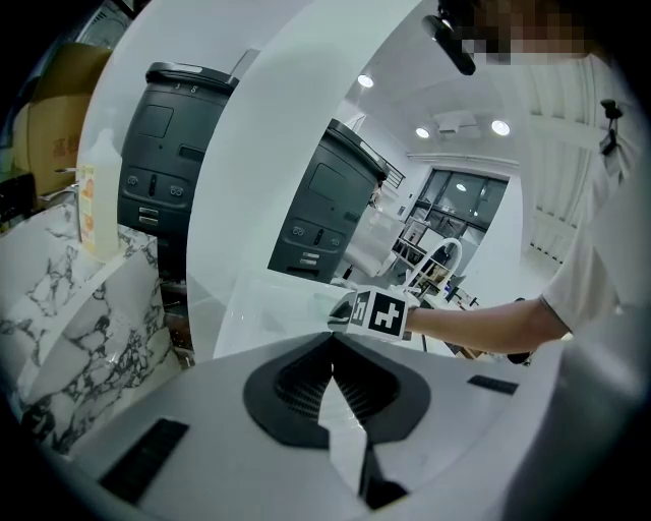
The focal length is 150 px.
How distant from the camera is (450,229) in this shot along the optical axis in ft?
15.043

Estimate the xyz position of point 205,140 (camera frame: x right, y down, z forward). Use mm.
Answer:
(-463, -447, 399)

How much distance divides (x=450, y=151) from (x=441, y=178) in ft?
4.193

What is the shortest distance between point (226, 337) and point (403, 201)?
7506 millimetres

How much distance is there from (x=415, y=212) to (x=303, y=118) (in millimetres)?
7123

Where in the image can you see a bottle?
(99, 198)

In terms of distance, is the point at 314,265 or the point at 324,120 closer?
the point at 324,120

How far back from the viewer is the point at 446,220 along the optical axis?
187.52 inches

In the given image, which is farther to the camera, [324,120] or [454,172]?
[454,172]

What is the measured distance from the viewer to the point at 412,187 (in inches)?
234.34

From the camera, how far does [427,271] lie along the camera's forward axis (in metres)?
2.397

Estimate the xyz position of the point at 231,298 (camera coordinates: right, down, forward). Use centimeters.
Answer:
(-18.5, 7.6, 25.9)

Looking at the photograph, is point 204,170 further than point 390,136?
No

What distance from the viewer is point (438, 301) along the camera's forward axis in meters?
1.046

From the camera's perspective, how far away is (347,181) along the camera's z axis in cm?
66.9

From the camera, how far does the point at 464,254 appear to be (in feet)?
13.064

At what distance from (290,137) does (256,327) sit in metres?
0.379

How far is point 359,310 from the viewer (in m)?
0.221
